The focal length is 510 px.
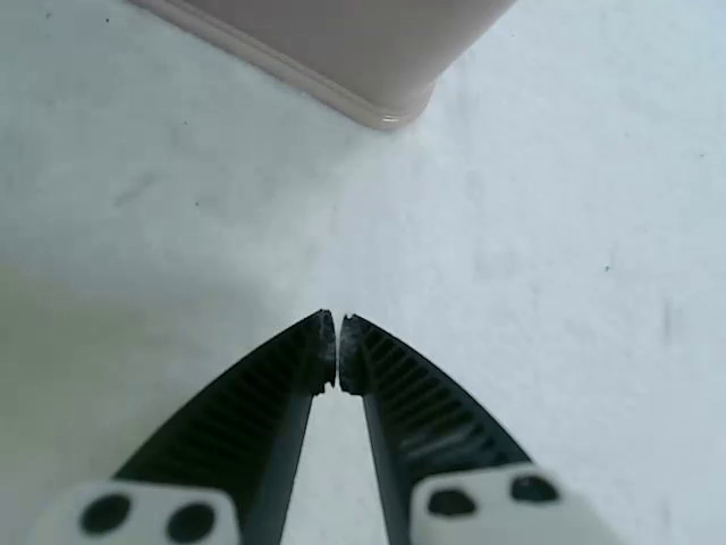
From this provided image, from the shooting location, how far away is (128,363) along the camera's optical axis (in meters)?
0.142

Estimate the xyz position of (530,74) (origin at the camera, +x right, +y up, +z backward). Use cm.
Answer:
(6.3, 8.1, -21.0)

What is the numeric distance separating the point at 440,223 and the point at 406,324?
0.039 metres

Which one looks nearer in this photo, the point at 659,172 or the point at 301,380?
the point at 301,380

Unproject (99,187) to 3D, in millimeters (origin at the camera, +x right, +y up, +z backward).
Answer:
(-80, 25, -148)

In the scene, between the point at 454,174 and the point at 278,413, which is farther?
the point at 454,174

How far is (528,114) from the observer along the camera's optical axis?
0.205m

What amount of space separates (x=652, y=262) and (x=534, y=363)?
7.2 centimetres

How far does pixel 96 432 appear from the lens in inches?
5.36

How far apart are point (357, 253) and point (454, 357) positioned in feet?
0.158

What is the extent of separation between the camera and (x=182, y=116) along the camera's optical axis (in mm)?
160

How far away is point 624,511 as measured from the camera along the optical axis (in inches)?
7.18

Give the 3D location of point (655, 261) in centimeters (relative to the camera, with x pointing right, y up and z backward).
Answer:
(11.4, 0.5, -21.0)

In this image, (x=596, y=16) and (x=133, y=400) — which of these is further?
(x=596, y=16)

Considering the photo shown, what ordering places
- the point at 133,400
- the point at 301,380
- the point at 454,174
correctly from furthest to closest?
1. the point at 454,174
2. the point at 133,400
3. the point at 301,380

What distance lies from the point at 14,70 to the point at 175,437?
12.7 cm

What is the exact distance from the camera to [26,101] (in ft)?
0.483

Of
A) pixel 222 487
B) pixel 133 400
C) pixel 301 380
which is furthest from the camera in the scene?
pixel 133 400

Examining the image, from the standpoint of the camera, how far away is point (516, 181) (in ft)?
0.644

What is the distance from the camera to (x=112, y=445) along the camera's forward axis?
13.7 centimetres

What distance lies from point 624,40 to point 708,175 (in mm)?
72

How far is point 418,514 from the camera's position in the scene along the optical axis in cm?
7.6

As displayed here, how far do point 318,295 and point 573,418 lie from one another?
101mm
